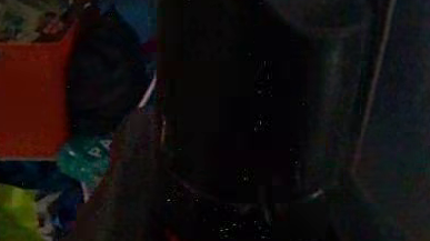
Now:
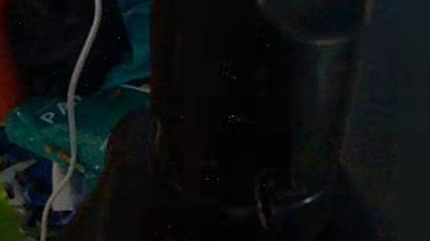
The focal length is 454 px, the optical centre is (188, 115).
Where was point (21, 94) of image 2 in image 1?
[69, 134]
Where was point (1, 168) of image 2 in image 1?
[36, 199]
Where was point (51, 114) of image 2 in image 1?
[97, 150]
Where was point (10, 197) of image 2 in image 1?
[41, 226]
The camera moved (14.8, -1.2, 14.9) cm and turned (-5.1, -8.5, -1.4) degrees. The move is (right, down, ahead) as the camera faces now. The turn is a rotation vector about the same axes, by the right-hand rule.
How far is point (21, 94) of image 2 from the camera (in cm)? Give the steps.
Match in image 1: (69, 134)
Lens distortion: small
Without the rotation = (69, 134) rotated by (5.1, 8.5, 1.4) degrees = (139, 91)
Disparity in x = 139 − 21 = 118 px
Pixels from centre = 139 − 188 = -49 px
Depth = (focal length × move right − pixels from centre × move ahead) / disparity = (454 × 14.8 − (-49) × 14.9) / 118 = (6719.2 − (-730.1)) / 118 = 7449.3 / 118 = 63.1 cm
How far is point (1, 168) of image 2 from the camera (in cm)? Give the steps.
Match in image 1: (36, 199)
Lens distortion: small
Without the rotation = (36, 199) rotated by (5.1, 8.5, 1.4) degrees = (108, 153)
Disparity in x = 108 − 1 = 107 px
Pixels from centre = 108 − 188 = -80 px
Depth = (focal length × move right − pixels from centre × move ahead) / disparity = (454 × 14.8 − (-80) × 14.9) / 107 = (6719.2 − (-1192)) / 107 = 7911.2 / 107 = 73.9 cm
